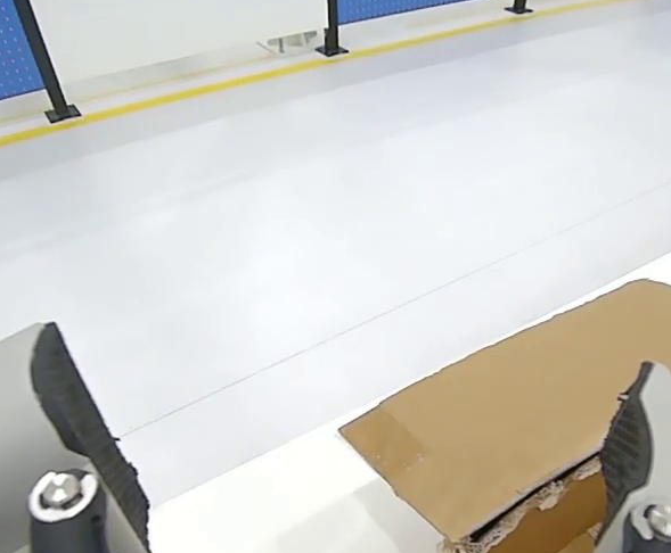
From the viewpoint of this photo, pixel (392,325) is 152 cm away.
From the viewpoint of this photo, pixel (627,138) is 236 cm away.
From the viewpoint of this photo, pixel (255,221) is 190 cm away.
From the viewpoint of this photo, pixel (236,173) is 214 cm away.
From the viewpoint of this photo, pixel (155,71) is 274 cm away.
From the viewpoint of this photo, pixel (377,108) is 256 cm away.
